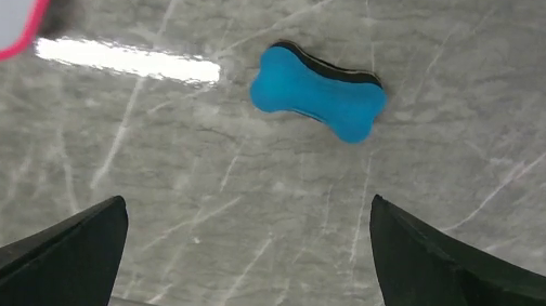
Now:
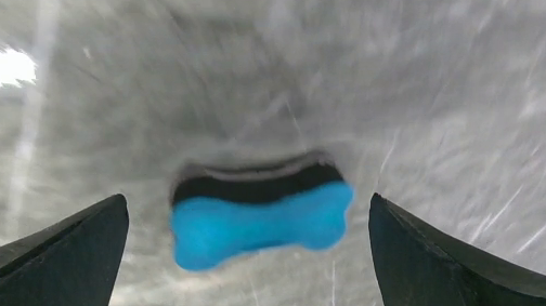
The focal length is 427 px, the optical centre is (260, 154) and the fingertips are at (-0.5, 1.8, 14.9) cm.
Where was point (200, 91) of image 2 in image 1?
out of view
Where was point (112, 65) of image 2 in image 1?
out of view
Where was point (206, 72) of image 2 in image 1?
out of view
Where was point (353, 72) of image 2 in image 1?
out of view
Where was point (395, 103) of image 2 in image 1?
[448, 11]
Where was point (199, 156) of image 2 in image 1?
[293, 10]
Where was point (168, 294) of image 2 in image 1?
[239, 128]
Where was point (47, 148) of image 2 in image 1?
out of view
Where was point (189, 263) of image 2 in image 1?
[258, 101]
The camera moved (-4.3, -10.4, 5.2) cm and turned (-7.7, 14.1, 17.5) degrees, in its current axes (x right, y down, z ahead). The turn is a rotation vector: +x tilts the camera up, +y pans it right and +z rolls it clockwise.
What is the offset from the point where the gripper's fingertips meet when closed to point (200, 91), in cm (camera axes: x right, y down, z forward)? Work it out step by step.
Same point in image 1: out of view, so can't triangulate
Depth by eye: about 15.1 cm
Right of the camera = (x - centre x) * depth / focal length = (200 - 260) * 15.1 / 427 = -2.1 cm
Down from the camera = (y - centre y) * depth / focal length = (91 - 154) * 15.1 / 427 = -2.2 cm
Offset = (right, down, depth) - fingertips = (-2.1, -2.2, 15.1) - (-0.5, 1.8, 14.9) = (-1.6, -4.0, 0.2) cm
Would closing now pinch that exact spot? no
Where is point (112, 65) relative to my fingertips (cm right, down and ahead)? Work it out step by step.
Same point in image 1: out of view, so can't triangulate
Depth by eye: about 13.8 cm
Right of the camera = (x - centre x) * depth / focal length = (112 - 260) * 13.8 / 427 = -4.8 cm
Down from the camera = (y - centre y) * depth / focal length = (65 - 154) * 13.8 / 427 = -2.9 cm
Offset = (right, down, depth) - fingertips = (-4.8, -2.9, 13.8) - (-0.5, 1.8, 14.9) = (-4.3, -4.7, -1.1) cm
Would closing now pinch that exact spot? no
